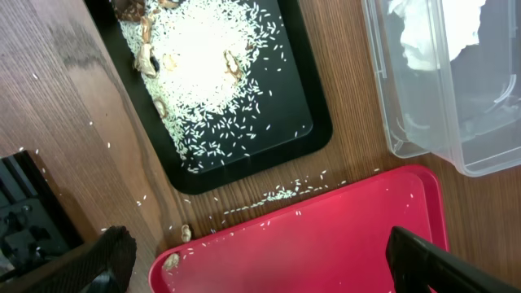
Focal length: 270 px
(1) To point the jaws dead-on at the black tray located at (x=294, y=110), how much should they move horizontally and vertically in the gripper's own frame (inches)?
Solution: 1.6 inches to the right, 1.1 inches down.
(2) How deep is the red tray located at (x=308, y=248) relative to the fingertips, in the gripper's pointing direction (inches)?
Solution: ~7.9 inches.
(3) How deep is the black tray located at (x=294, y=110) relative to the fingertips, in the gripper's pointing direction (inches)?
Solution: ~9.3 inches.
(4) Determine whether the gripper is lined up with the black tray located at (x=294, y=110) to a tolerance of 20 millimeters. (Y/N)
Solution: N.
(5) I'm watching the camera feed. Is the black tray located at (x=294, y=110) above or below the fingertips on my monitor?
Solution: Above.
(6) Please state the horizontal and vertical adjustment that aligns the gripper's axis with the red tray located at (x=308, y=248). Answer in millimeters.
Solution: 67 millimeters to the right, 220 millimeters down.
